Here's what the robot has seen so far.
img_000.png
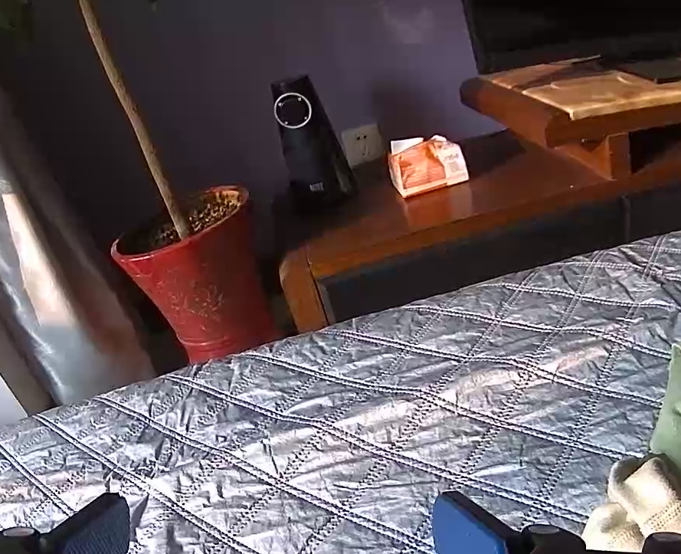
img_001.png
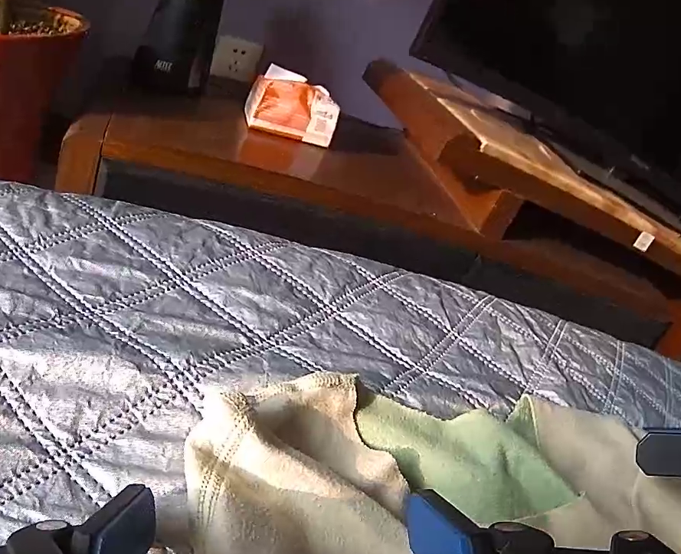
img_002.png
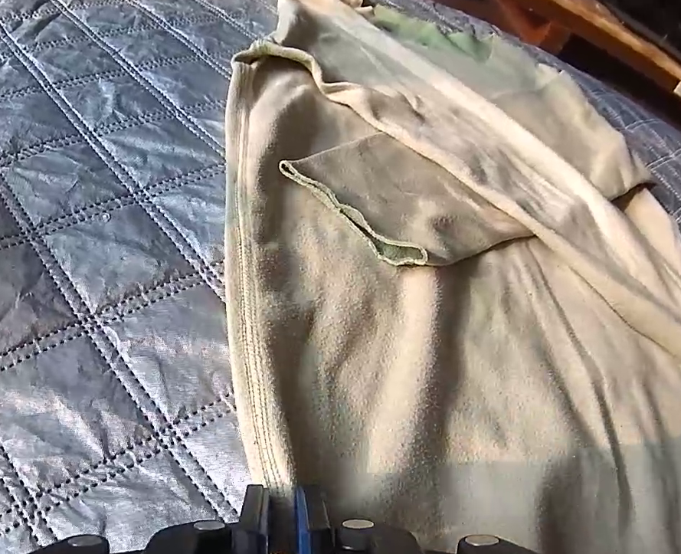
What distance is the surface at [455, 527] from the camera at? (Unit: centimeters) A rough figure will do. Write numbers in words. Seventeen centimetres
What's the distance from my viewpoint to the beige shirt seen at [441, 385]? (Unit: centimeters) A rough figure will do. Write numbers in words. Twenty centimetres
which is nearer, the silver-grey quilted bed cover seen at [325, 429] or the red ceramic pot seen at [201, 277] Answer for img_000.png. The silver-grey quilted bed cover
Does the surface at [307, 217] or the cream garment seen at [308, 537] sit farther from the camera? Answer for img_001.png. The surface at [307, 217]
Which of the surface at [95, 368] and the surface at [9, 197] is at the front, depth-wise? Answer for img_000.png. The surface at [9, 197]
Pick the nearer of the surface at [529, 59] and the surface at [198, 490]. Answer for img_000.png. The surface at [198, 490]
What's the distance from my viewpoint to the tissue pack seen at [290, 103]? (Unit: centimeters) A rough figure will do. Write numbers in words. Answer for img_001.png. Eighty-one centimetres
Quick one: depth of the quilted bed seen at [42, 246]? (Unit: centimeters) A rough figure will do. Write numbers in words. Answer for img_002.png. Twenty-one centimetres
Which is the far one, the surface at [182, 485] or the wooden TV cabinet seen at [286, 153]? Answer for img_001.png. The wooden TV cabinet seen at [286, 153]
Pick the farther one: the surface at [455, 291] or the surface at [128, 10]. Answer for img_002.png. The surface at [128, 10]
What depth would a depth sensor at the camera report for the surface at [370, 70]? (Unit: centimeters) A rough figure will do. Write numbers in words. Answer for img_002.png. Thirty-five centimetres
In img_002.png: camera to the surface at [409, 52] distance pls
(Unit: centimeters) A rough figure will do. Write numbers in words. Thirty-seven centimetres
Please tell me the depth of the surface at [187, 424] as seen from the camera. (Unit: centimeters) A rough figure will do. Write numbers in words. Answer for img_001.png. Nineteen centimetres
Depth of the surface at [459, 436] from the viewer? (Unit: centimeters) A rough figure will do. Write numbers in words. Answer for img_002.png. Nineteen centimetres
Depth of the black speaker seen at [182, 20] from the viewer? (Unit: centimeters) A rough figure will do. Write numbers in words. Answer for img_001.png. Seventy-five centimetres
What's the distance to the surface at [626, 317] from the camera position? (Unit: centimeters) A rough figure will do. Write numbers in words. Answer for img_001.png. One hundred one centimetres
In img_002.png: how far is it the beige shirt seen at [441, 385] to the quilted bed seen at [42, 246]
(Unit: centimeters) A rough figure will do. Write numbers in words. Sixteen centimetres
